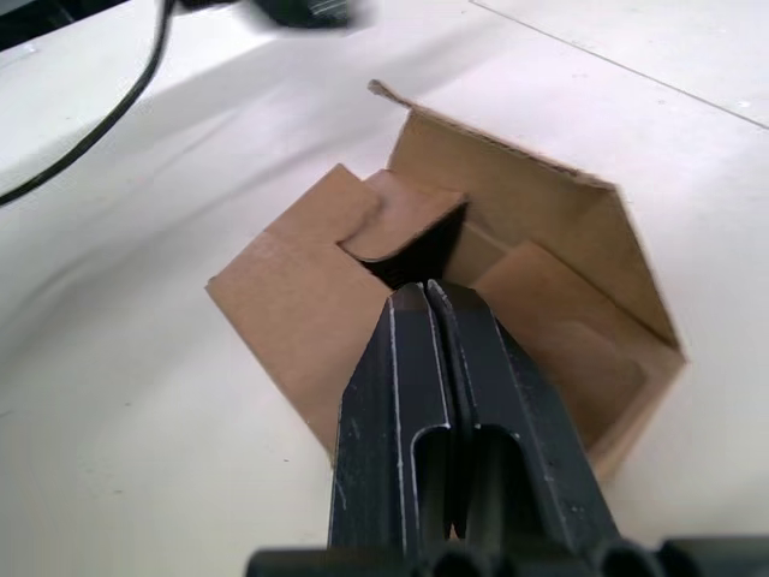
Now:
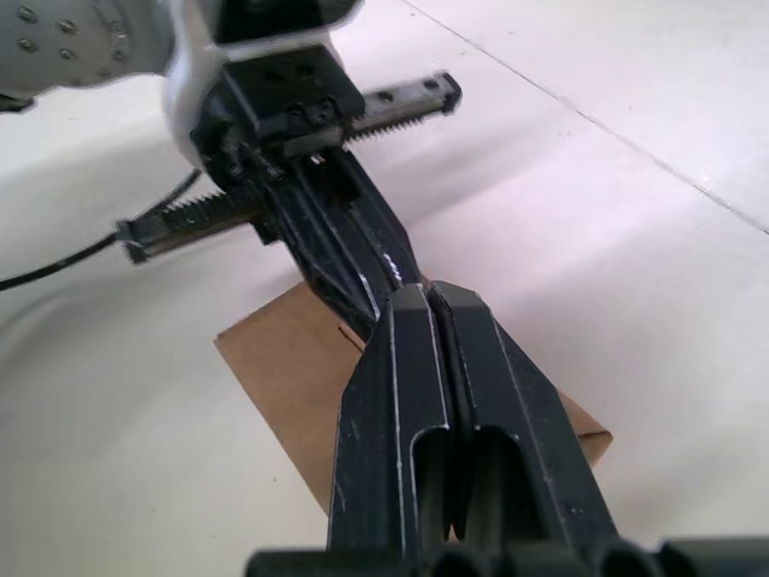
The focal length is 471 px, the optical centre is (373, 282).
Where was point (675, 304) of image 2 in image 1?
[715, 237]
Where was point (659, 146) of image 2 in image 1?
[678, 79]
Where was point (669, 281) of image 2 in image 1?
[706, 215]
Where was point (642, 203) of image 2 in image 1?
[666, 138]
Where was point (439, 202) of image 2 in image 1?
hidden
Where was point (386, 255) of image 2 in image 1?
moved
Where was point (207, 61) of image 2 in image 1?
out of view
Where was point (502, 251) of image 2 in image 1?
hidden
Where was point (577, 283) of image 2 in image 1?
hidden
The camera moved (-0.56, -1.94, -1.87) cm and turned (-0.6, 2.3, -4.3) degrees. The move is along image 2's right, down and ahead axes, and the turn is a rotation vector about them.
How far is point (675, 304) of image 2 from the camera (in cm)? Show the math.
Match in image 1: (715, 237)
Lens distortion: too large to triangulate
Estimated depth ≈ 20.5 cm
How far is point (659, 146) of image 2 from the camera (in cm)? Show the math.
Match in image 1: (678, 79)
Lens distortion: too large to triangulate
Estimated depth ≈ 27.7 cm
